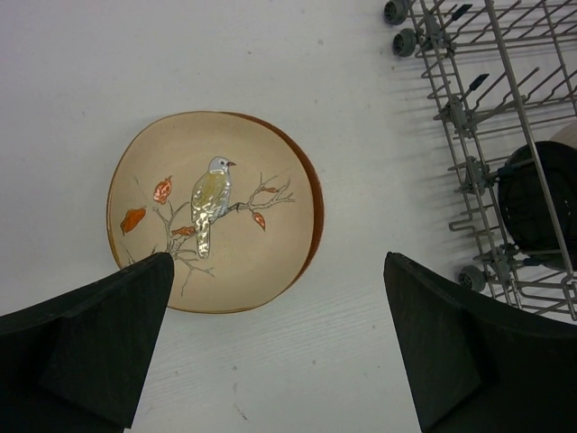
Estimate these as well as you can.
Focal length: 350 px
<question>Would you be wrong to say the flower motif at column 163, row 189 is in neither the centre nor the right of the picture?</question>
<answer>No.</answer>
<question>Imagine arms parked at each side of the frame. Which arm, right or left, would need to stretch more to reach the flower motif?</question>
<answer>Right.</answer>
